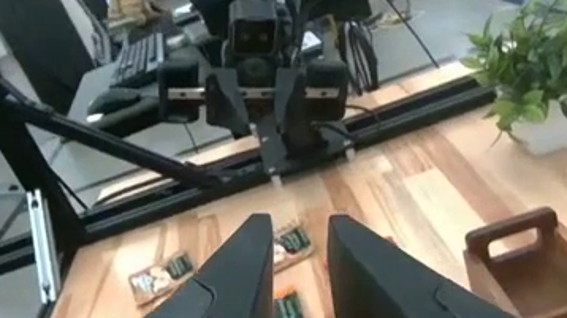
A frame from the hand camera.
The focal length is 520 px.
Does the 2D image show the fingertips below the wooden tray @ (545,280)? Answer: no
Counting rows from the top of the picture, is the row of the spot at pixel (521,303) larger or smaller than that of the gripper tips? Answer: larger
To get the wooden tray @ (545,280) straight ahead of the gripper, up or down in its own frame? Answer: down
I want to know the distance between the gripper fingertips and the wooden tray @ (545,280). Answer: 38.0 cm
